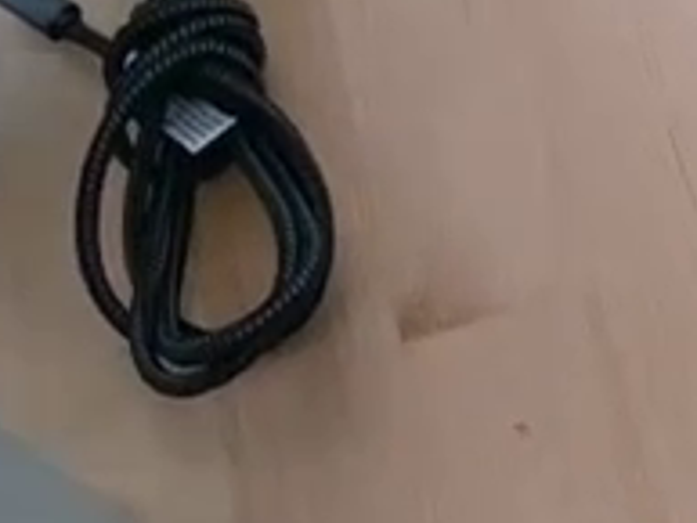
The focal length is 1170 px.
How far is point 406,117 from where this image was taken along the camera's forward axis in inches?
12.20

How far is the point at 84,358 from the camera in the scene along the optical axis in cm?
30.7

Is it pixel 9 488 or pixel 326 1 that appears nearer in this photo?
pixel 9 488

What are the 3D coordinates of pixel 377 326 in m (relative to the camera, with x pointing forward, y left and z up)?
(0.286, -0.008, -0.016)

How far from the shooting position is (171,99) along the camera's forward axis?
29.9 centimetres

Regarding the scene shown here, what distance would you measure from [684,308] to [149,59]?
5.47 inches

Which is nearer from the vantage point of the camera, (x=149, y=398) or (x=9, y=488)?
(x=9, y=488)

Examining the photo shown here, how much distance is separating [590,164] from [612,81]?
0.96 inches

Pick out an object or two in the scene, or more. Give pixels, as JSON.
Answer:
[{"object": "black bundled cable", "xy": [196, 146]}]

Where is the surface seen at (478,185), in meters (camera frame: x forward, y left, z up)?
(0.295, -0.033, 0.019)

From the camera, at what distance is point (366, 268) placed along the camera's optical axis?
294mm

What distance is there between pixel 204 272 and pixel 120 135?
0.038m

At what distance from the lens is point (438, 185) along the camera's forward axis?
29.8 centimetres

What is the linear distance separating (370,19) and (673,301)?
117mm

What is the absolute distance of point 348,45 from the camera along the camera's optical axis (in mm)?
325

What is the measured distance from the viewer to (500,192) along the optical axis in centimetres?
29.2

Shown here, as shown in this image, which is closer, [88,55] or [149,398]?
[149,398]

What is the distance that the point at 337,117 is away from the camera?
31.6 cm
